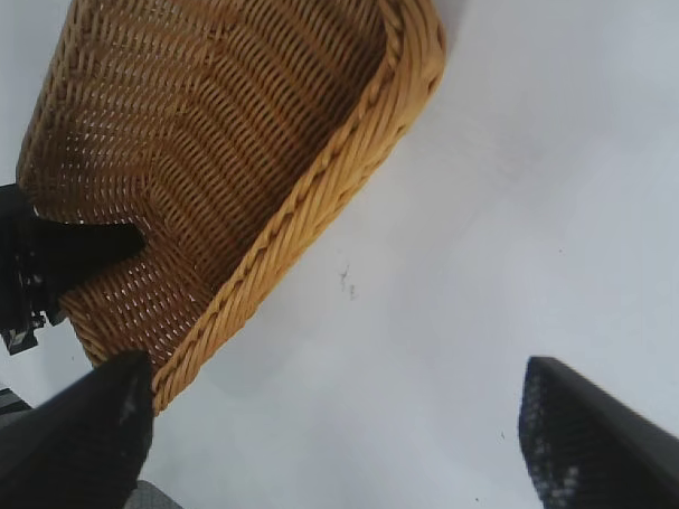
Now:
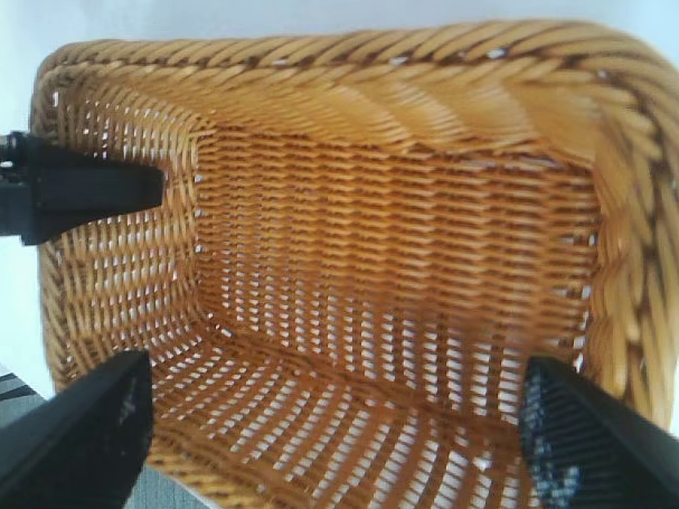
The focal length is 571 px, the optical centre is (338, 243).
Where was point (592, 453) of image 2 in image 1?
on the gripper
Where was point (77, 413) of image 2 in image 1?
on the gripper
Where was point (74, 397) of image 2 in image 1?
on the gripper
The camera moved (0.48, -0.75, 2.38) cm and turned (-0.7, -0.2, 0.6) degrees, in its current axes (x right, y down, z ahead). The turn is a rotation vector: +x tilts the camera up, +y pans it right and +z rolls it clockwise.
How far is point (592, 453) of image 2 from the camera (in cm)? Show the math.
In image 1: it moves with the camera, so can't triangulate
Depth ≈ 9.3 cm
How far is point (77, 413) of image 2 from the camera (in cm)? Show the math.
In image 1: it moves with the camera, so can't triangulate
Depth ≈ 9.0 cm
